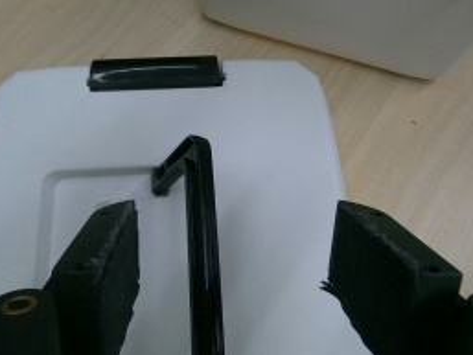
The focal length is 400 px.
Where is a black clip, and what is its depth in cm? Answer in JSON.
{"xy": [155, 72], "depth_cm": 20.4}
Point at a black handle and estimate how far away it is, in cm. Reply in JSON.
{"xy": [203, 280], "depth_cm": 12.8}
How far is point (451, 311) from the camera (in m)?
0.071
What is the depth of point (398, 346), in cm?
7.5
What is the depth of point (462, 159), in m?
0.223
